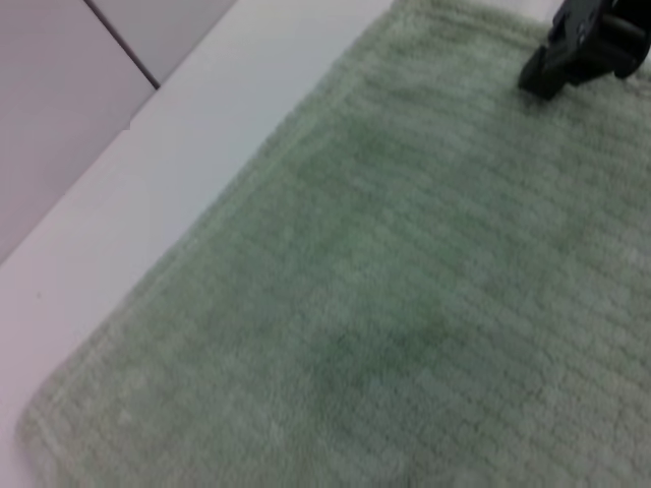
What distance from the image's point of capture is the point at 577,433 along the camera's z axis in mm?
255

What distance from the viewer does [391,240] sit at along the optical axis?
1.025 ft

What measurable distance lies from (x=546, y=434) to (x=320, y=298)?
0.118 meters

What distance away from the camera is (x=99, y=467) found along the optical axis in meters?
0.304

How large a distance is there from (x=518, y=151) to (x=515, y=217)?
0.037m

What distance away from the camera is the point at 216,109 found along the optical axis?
0.393 meters

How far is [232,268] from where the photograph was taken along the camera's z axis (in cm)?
33.2

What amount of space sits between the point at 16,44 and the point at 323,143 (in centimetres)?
17.4

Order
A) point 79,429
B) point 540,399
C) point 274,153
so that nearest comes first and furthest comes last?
point 540,399
point 79,429
point 274,153

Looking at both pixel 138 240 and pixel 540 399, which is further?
pixel 138 240

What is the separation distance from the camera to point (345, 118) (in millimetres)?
353

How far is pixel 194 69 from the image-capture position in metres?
0.415

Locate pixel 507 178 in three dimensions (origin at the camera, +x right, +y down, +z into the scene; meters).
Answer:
(0.094, -0.034, 0.309)

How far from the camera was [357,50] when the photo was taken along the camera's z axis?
37.0 centimetres

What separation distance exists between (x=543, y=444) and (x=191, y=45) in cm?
32.6

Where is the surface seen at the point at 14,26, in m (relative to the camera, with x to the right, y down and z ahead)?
(-0.161, -0.117, 0.332)

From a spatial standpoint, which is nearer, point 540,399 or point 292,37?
point 540,399

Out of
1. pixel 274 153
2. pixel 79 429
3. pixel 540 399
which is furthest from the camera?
pixel 274 153

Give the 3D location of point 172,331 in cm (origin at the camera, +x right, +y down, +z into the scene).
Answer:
(-7.6, 4.5, 32.6)

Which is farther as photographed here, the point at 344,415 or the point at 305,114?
the point at 305,114

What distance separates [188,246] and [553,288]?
19.3 cm

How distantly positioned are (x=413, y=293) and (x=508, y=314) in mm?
44

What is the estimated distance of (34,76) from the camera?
1.163ft
